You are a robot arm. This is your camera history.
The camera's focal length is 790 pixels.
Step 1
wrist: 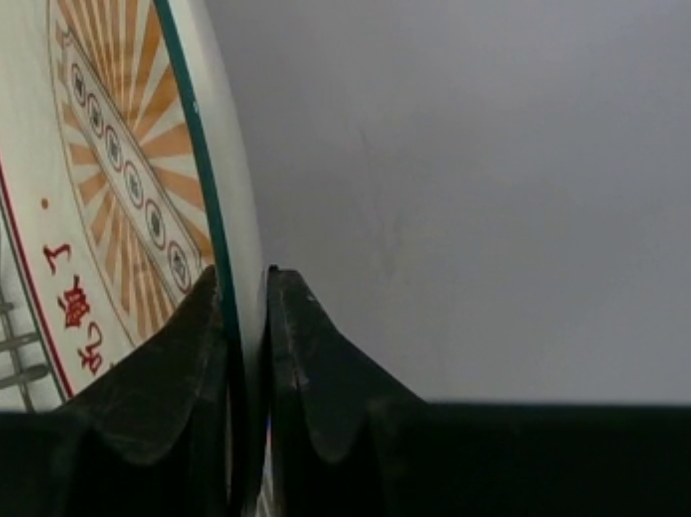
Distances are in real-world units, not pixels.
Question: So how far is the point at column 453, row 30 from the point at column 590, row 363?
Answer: Best guess: 90 mm.

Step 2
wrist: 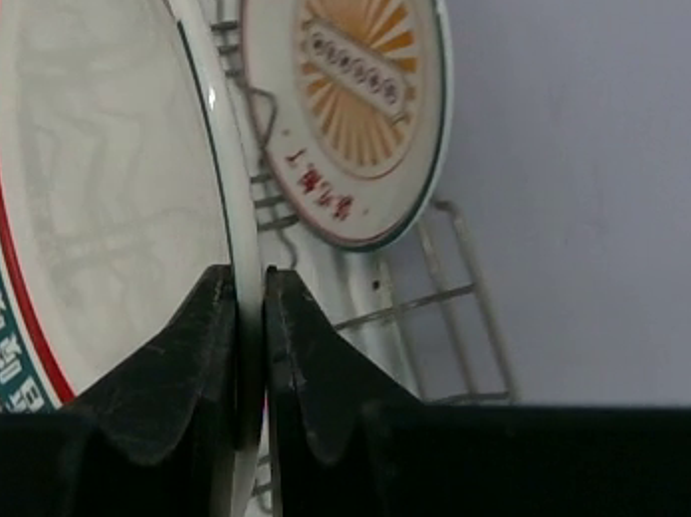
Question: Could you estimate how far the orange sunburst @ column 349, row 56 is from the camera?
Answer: About 391 mm from the camera.

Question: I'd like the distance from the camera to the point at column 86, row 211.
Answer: Estimated at 212 mm.

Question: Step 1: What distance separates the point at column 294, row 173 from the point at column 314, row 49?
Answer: Somewhere around 48 mm.

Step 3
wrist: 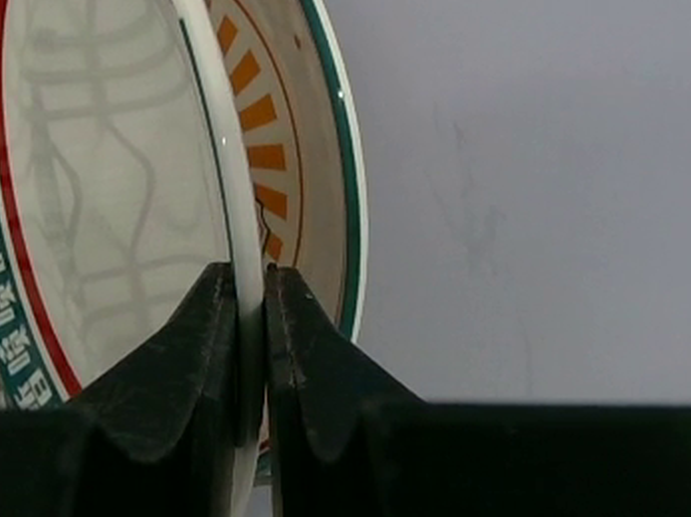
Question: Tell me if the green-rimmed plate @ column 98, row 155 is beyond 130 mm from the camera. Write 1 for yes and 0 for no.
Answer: 1

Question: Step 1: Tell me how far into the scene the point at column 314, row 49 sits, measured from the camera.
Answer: Close to 256 mm.

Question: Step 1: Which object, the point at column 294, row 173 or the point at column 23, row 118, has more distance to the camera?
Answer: I'd go with the point at column 294, row 173.

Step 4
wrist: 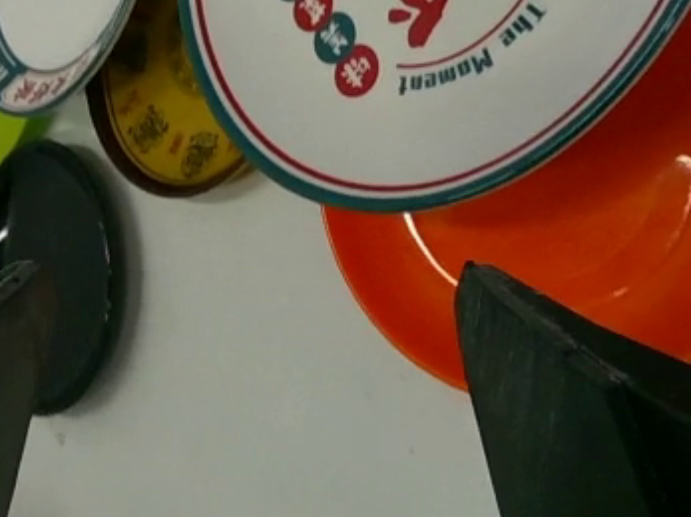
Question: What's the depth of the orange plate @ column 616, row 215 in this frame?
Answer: Estimated at 234 mm.

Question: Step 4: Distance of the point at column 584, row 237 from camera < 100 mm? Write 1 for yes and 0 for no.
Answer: 0

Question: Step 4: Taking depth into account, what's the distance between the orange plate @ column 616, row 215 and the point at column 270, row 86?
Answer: Looks like 126 mm.

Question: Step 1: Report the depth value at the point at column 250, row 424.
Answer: It's 107 mm away.

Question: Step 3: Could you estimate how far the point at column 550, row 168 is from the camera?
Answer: 241 mm or so.

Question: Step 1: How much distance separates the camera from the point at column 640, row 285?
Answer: The depth is 182 mm.

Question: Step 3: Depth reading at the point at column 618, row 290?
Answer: Around 236 mm.

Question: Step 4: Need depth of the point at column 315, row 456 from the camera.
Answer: Approximately 314 mm.

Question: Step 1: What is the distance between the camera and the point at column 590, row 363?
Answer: That's 199 mm.

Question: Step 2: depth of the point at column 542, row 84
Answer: It's 399 mm away.

